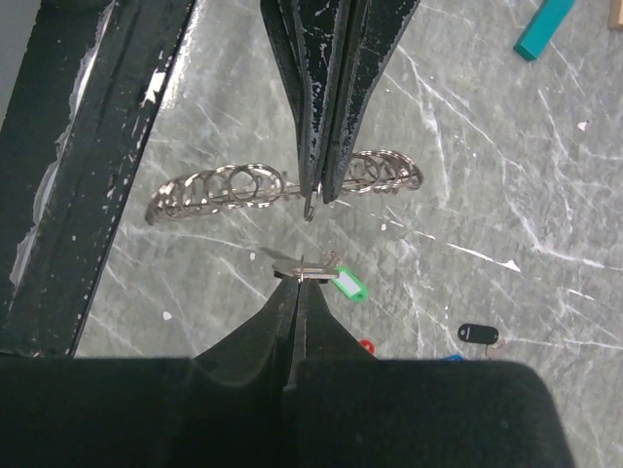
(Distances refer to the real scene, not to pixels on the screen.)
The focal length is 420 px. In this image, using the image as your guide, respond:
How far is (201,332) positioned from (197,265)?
0.236 ft

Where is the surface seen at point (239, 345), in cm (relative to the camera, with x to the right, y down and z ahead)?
(-1.4, 2.2, 8.5)

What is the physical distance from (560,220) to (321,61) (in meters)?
0.471

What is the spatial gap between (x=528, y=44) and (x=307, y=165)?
0.416 metres

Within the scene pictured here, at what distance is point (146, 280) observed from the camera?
0.428 meters

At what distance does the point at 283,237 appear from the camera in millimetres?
443

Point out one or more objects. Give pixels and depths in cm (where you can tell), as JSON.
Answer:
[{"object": "keyring", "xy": [227, 185]}, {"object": "green tag", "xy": [348, 285], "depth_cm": 45.3}, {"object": "teal block", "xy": [543, 28], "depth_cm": 44.0}]

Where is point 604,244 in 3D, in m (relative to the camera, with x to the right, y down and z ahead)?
(0.355, 0.012, 0.503)

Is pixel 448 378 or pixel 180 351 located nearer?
pixel 448 378

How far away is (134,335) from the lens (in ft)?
1.423

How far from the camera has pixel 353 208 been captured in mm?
450

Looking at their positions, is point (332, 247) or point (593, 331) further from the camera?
point (593, 331)

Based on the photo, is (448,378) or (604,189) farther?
(604,189)

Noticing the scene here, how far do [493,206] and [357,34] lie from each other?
407mm

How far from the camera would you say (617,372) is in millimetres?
533

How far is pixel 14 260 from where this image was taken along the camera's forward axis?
0.402 meters

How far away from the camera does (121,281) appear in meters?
0.424

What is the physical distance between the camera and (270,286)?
1.470 feet
